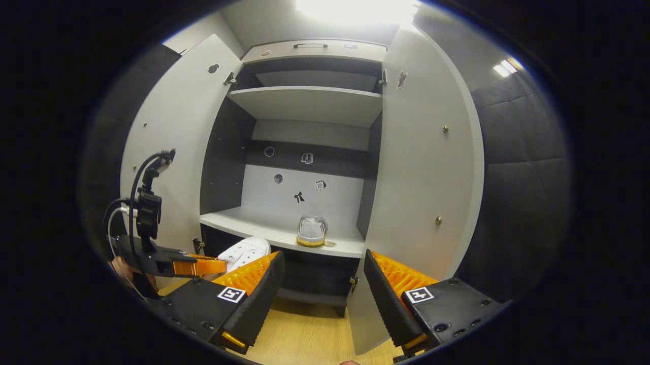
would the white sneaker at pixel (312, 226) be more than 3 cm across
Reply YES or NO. YES
